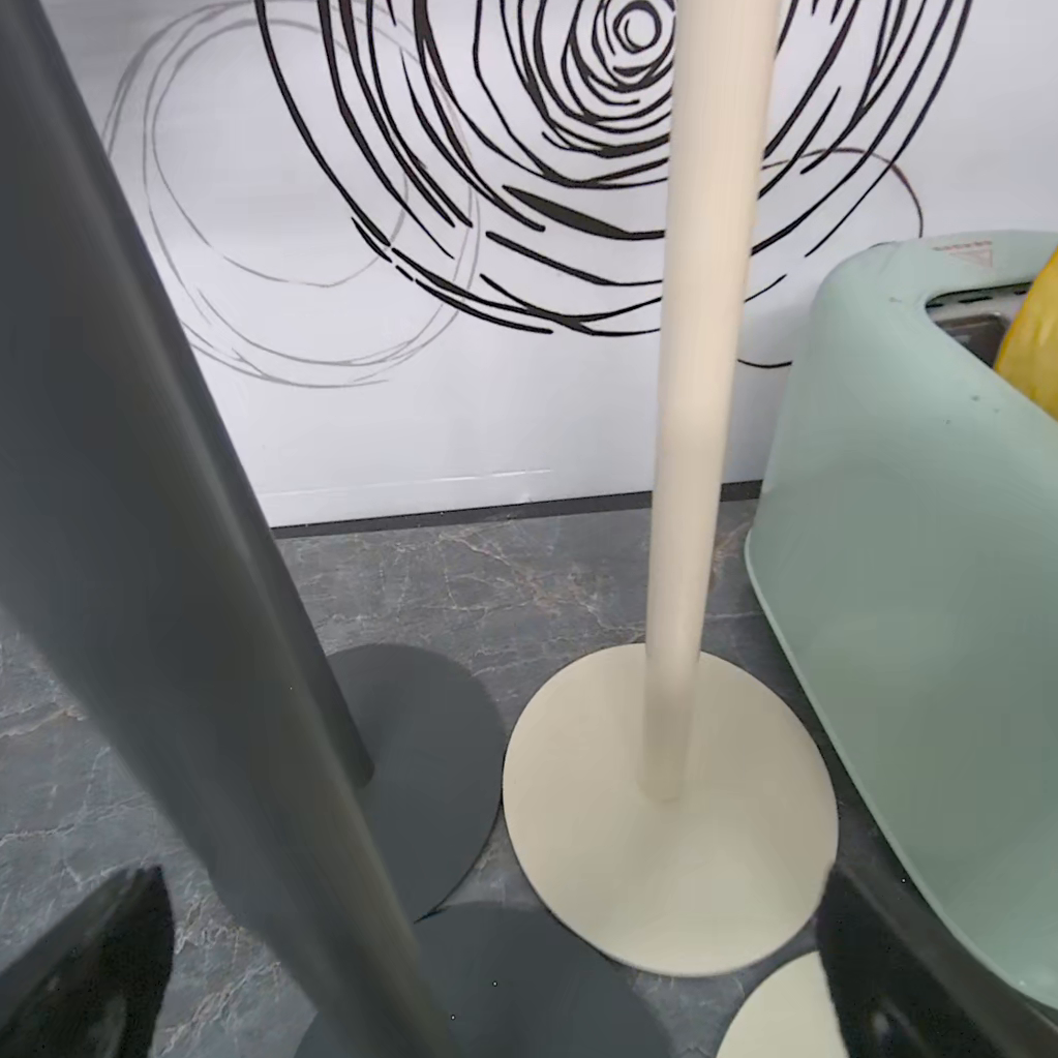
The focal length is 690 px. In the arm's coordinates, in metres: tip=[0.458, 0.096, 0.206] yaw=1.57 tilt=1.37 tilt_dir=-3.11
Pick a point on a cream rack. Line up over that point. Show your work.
Cream rack: pixel (692, 371)
Where the gripper would land: below the picture
Gap right in the picture ≈ 0.050 m
Gap up in the picture ≈ 0.110 m
Picture right, in the arm's axes = (cos(yaw), sin(yaw)) = (cos(1.57), sin(1.57)) = (0.001, 1.000)
Picture up, in the arm's axes = (-sin(yaw), cos(yaw)) = (-1.000, 0.001)
Move = gap right · picture right + gap up · picture up = 0.050 · (0.001, 1.000) + 0.110 · (-1.000, 0.001) = (-0.110, 0.050) m
New position = tip + move = (0.458, 0.096) + (-0.110, 0.050) = (0.348, 0.146) m
Distance to move = √((-0.110)² + 0.050²) = 0.121 m
Lined up already (within 0.02 m)? 0.121 ≥ 0.02, so no
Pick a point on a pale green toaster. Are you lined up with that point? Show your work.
Pale green toaster: pixel (1024, 638)
Where the gripper would land: below the picture
Gap right in the picture ≈ 0.136 m
Gap up in the picture ≈ 0.086 m
Picture right, in the arm's axes = (cos(yaw), sin(yaw)) = (cos(1.57), sin(1.57)) = (0.001, 1.000)
Picture up, in the arm's axes = (-sin(yaw), cos(yaw)) = (-1.000, 0.001)
Move = gap right · picture right + gap up · picture up = 0.136 · (0.001, 1.000) + 0.086 · (-1.000, 0.001) = (-0.086, 0.136) m
New position = tip + move = (0.458, 0.096) + (-0.086, 0.136) = (0.372, 0.232) m
Distance to move = √((-0.086)² + 0.136²) = 0.161 m
Lined up (within 0.02 m)? 0.161 ≥ 0.02, so no
